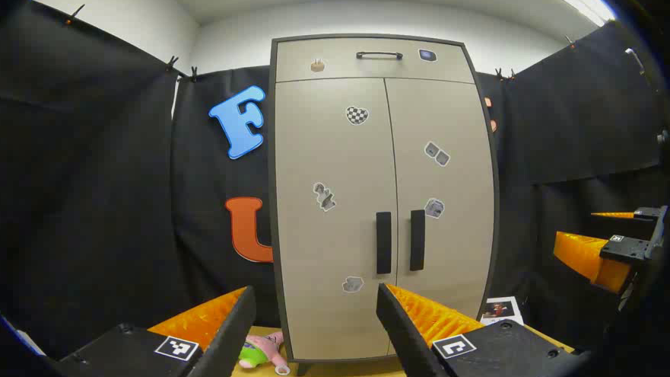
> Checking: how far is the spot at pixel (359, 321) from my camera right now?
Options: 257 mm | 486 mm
486 mm
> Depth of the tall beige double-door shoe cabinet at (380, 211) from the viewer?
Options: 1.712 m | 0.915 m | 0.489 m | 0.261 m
0.489 m
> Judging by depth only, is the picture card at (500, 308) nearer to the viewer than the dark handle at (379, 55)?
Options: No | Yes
No
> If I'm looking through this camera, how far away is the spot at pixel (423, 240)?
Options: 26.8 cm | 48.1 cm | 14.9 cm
48.1 cm
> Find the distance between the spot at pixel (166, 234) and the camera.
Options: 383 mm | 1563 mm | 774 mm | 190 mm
774 mm
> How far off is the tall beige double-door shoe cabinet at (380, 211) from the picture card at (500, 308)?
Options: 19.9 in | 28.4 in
28.4 in
